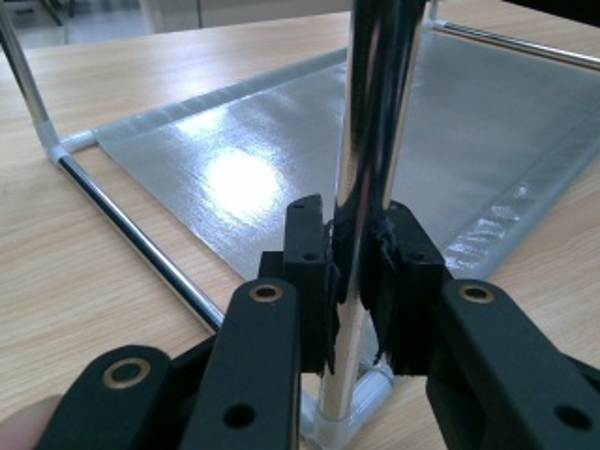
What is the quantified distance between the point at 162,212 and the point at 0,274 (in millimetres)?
83

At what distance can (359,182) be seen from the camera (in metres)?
0.081

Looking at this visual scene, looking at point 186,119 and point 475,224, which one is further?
point 186,119

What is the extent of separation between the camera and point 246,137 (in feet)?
1.006

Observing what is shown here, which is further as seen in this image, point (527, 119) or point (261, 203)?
point (527, 119)

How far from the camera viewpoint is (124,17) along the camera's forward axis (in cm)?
301.2

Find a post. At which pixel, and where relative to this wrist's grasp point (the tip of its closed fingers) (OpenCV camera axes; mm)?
(370, 141), offset (3, -23, -37)

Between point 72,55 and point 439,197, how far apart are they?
0.424 m

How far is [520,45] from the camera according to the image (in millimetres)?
456

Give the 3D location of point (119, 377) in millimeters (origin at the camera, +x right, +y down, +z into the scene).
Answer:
(-27, 23, 61)

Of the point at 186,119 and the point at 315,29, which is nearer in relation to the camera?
the point at 186,119

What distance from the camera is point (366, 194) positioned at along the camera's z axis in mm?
82

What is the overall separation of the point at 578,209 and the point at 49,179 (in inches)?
13.06

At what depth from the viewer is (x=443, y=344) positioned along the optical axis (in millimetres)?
75

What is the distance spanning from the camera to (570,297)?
0.191 metres

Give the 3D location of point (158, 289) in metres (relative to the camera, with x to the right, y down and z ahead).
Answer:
(-0.067, 0.031, 0.194)

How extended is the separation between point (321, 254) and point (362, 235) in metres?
0.011

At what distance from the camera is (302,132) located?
1.029 feet
